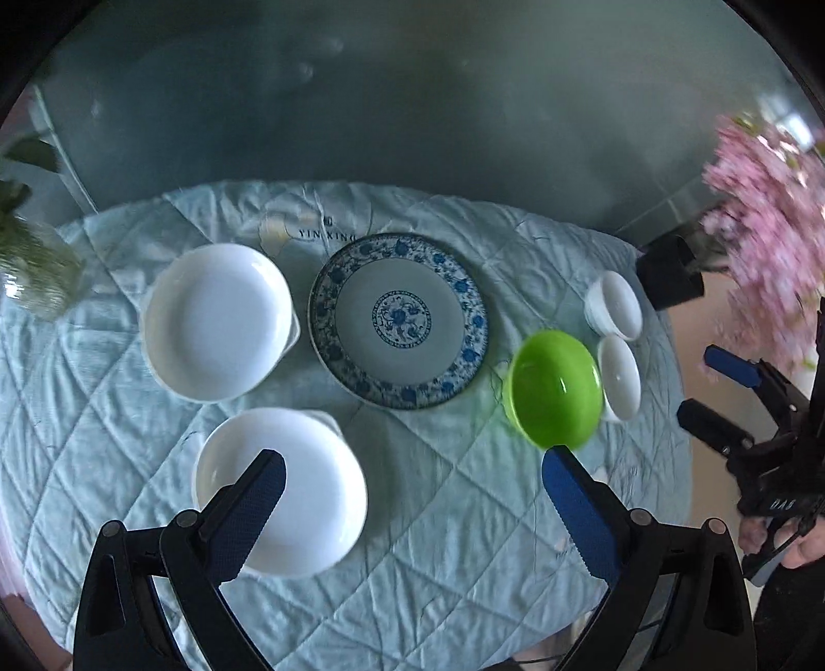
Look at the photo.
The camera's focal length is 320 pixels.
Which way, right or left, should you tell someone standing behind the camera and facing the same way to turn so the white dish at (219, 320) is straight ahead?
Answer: Left
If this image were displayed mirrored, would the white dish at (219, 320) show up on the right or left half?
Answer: Right
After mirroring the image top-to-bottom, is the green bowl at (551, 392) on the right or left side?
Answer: Right
